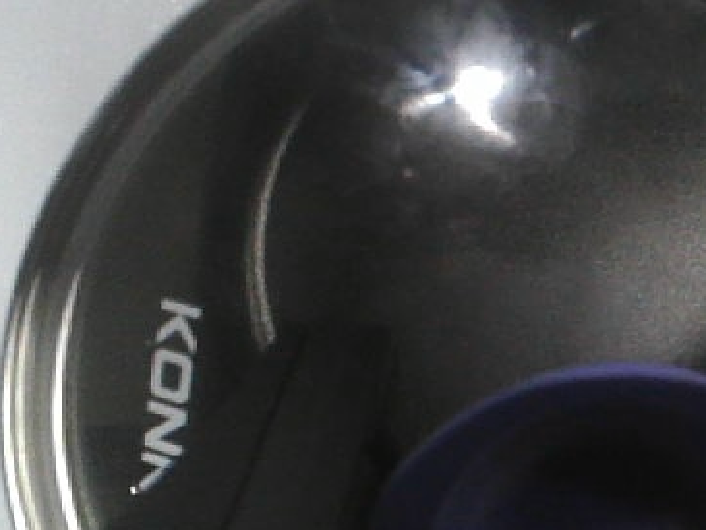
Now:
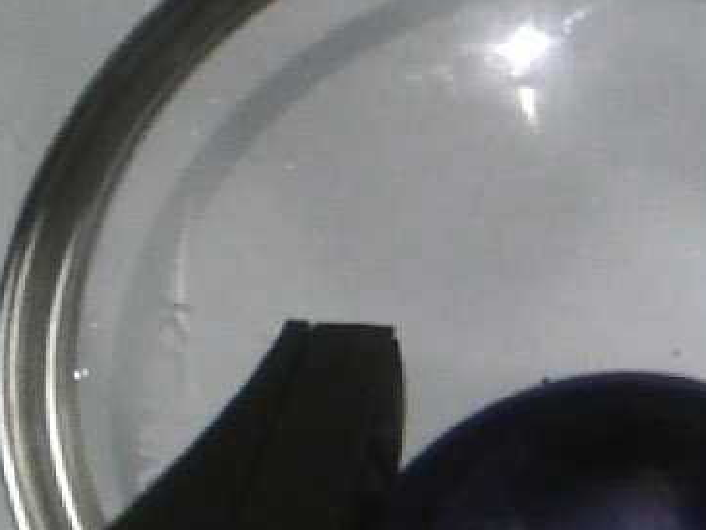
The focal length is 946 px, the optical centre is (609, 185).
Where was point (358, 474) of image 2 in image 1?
on the gripper
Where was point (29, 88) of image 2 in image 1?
out of view
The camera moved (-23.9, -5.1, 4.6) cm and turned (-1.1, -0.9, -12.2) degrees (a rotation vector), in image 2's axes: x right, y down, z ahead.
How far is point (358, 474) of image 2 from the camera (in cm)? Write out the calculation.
Same point in image 1: it moves with the camera, so can't triangulate
Depth ~ 8.5 cm
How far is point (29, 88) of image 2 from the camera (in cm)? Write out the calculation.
Same point in image 1: out of view, so can't triangulate
Depth ~ 15.9 cm
